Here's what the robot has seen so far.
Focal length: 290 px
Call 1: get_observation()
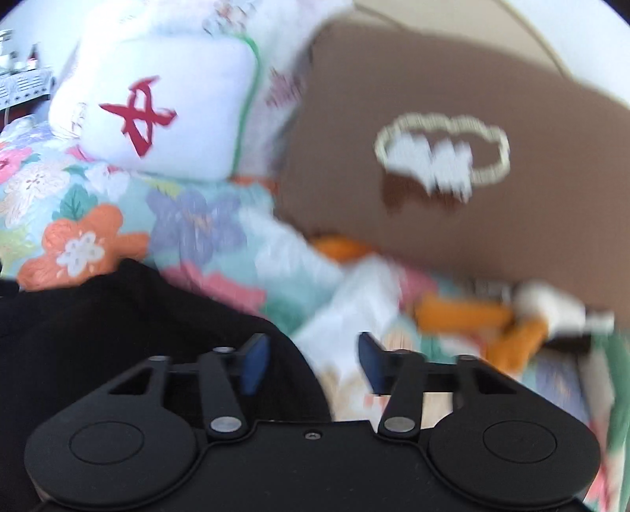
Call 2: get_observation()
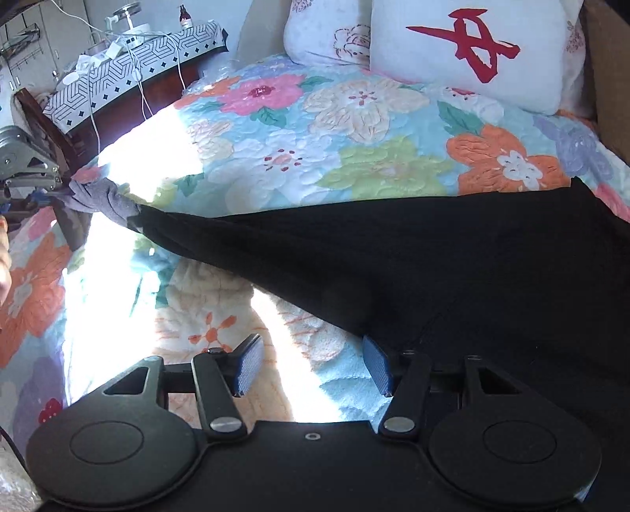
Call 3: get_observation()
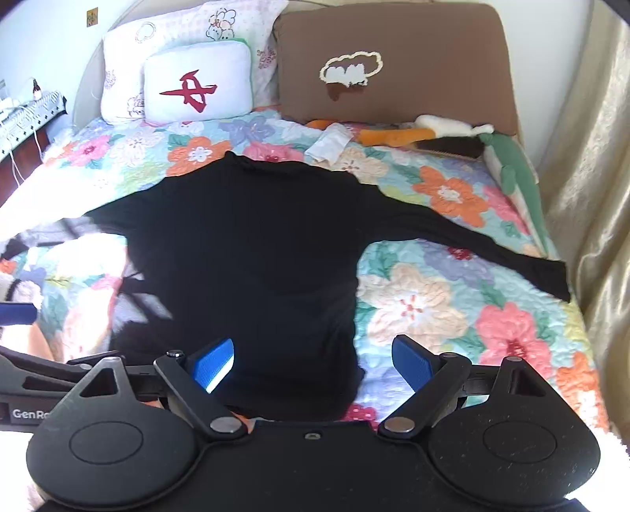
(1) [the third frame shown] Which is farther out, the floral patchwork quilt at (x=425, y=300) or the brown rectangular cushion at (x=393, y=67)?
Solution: brown rectangular cushion
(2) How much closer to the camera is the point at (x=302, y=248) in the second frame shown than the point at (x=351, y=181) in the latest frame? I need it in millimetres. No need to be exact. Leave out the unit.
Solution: 340
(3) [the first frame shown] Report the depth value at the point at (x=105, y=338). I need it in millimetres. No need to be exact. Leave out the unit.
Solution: 183
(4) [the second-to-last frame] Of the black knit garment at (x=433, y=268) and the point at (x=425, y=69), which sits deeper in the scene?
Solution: point at (x=425, y=69)
